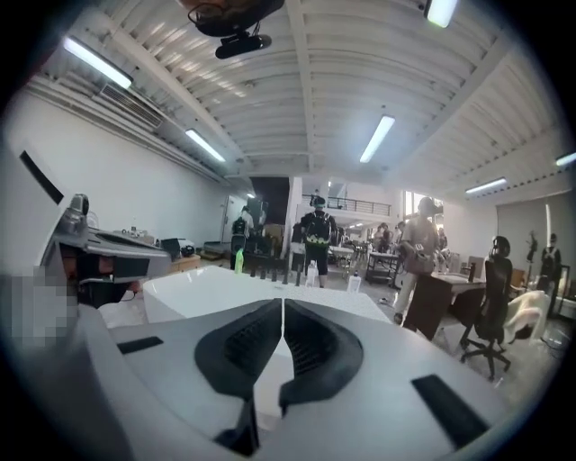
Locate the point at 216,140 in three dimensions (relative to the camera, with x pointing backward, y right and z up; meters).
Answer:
(-2.373, -1.475, 1.971)

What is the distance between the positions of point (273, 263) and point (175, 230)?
266.4 cm

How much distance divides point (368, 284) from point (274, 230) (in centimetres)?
275.6

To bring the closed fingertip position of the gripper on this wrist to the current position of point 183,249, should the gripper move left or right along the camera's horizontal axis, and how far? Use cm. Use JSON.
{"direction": "left", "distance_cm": 153.1}

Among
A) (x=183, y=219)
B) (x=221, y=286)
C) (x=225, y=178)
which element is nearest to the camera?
(x=221, y=286)

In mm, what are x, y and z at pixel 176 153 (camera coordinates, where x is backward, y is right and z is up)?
(-2184, -2328, 1711)

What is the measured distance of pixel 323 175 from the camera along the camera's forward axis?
3296 millimetres

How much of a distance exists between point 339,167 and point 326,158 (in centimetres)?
51.9

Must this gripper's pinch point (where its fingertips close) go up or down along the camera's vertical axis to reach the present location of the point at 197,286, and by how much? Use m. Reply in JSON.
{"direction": "down", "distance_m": 0.306}

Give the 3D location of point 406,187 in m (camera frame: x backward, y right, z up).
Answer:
(-2.871, 3.282, 1.246)

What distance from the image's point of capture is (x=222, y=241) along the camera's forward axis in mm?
4858

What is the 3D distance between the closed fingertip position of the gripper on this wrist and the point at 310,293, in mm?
964

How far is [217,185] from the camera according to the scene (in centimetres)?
417.7

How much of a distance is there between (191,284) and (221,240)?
4.366 meters

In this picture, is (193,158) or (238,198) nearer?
(193,158)

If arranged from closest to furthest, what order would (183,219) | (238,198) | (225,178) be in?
(183,219), (225,178), (238,198)

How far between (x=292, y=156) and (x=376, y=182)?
2.289m

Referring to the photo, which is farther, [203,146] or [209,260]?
[209,260]

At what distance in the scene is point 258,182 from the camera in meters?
4.244

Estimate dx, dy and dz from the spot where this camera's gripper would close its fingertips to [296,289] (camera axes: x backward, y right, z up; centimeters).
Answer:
(-91.5, 9.2, -38.9)

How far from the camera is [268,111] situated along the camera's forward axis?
1.657 metres

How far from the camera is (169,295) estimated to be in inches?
22.95

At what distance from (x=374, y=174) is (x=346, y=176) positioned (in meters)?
0.808

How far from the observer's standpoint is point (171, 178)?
2558 mm

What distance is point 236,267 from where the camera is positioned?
1176 mm

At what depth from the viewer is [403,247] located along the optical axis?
1356mm

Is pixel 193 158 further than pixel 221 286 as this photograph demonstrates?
Yes
